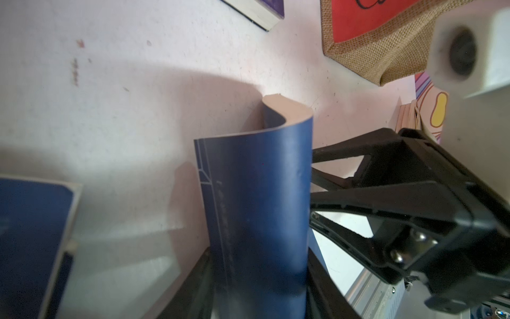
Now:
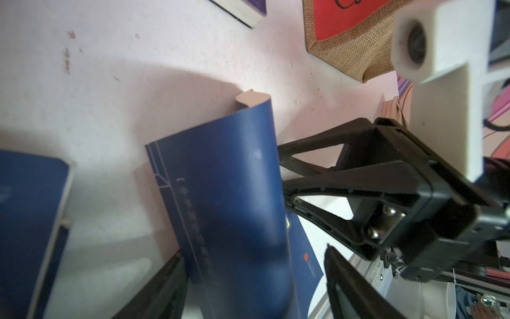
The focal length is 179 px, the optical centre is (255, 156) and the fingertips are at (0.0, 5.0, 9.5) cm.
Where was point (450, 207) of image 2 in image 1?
[491, 238]
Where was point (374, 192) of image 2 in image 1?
[403, 215]
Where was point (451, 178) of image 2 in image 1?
[493, 205]
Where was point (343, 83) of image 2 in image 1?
[359, 87]
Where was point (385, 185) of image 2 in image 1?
[416, 208]
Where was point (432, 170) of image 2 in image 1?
[470, 194]
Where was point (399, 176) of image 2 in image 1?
[433, 200]
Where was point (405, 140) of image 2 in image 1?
[435, 155]
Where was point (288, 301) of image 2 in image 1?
out of view
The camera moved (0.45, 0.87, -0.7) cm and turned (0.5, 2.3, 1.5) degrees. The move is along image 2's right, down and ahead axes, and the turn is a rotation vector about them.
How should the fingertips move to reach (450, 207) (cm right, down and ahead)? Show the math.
In image 1: (491, 238)
Lens distortion: small
Without the rotation = (491, 238) rotated by (-0.5, -2.3, -1.5) degrees = (475, 230)
Shift in x = 475 - 450 = 25 px
Pixels from centre = 475 - 255 = 220 px
Depth = (focal length * move right - pixels from centre * move ahead) / shift = (179 * 0.45 - 220 * (-0.7)) / 25 = (80.55 - (-154)) / 25 = 234.55 / 25 = 9.4 cm
Right of the camera: about 10.2 cm
Down from the camera: about 2.5 cm
Offset = (right, down, depth) - fingertips = (10.2, 2.5, 9.4) - (0.0, 5.0, 9.5) = (10.2, -2.5, -0.1) cm
Is that point where the fingertips would close? no
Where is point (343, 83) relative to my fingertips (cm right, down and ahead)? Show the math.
In image 1: (359, 87)
Lens distortion: small
Without the rotation = (359, 87) rotated by (-0.5, -2.3, -1.5) degrees = (348, 88)
Shift in x = 348 - 343 = 5 px, too small to triangulate
Depth: about 26.7 cm
Right of the camera: about 13.0 cm
Down from the camera: about -10.2 cm
Offset = (right, down, depth) - fingertips = (13.0, -10.2, 26.7) - (0.0, 5.0, 9.5) = (13.0, -15.2, 17.2) cm
Is that point where the fingertips would close? no
